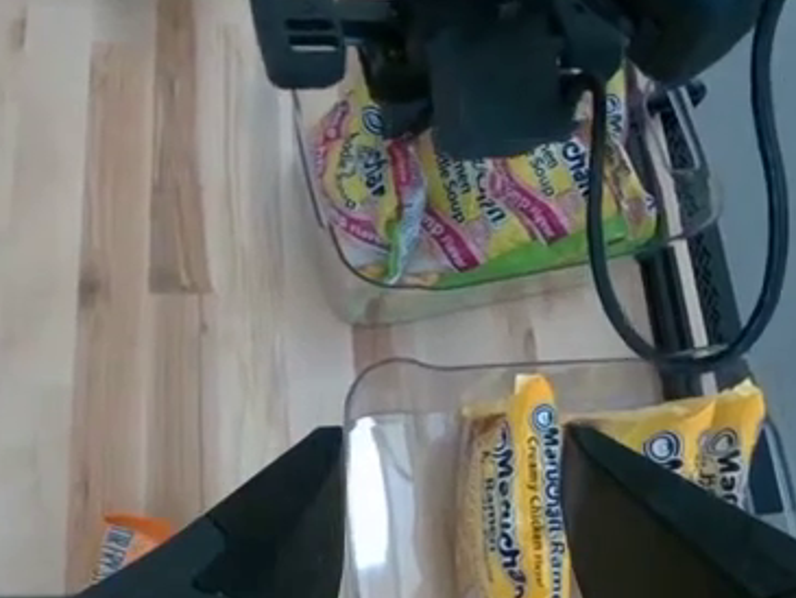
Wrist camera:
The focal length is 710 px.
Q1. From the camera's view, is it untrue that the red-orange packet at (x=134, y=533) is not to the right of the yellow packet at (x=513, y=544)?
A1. no

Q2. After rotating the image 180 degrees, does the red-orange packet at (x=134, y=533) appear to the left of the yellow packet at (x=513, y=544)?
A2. no

